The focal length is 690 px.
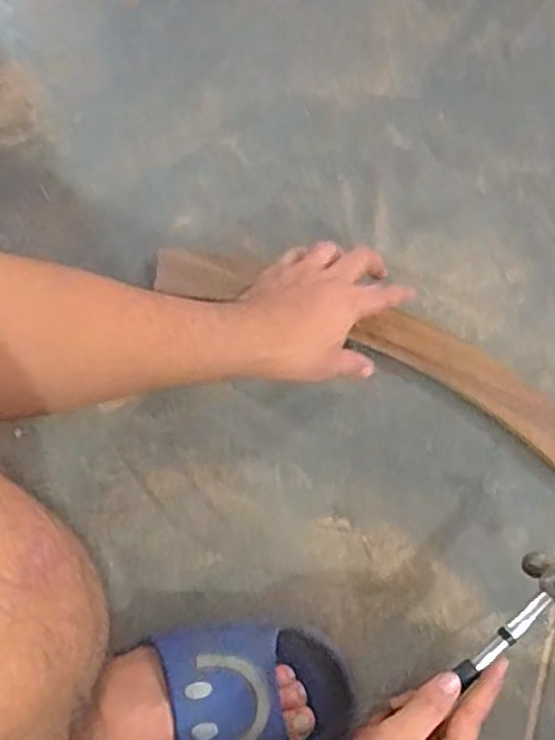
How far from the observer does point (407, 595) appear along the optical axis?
587 millimetres

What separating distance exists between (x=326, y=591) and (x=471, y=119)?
19.54 inches

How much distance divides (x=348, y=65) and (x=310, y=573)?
0.529 metres

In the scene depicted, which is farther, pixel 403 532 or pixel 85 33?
pixel 85 33

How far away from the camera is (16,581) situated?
0.180m

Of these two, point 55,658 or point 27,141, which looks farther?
point 27,141

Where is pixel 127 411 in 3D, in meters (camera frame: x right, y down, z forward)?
(-0.136, 0.041, 0.657)

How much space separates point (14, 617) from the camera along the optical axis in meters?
0.174

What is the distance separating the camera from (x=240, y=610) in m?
0.594

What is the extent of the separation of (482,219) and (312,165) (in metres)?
0.182

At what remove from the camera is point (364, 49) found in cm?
76.7

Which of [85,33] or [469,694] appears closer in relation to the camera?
[469,694]

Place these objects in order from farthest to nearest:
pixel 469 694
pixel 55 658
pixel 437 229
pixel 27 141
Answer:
pixel 27 141 > pixel 437 229 > pixel 469 694 > pixel 55 658

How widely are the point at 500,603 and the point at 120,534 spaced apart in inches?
13.51

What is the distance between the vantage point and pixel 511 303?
0.658 meters

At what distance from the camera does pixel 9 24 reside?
0.837 m

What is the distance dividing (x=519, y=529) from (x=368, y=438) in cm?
15.7

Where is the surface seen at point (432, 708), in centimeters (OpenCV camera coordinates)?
(10.9, 23.8, 45.8)

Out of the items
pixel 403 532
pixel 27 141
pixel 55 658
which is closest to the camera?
pixel 55 658

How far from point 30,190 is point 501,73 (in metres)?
0.502

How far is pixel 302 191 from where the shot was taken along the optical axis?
0.728 metres

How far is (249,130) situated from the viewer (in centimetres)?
75.6

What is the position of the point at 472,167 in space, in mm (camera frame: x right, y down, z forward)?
(200, -203, 712)
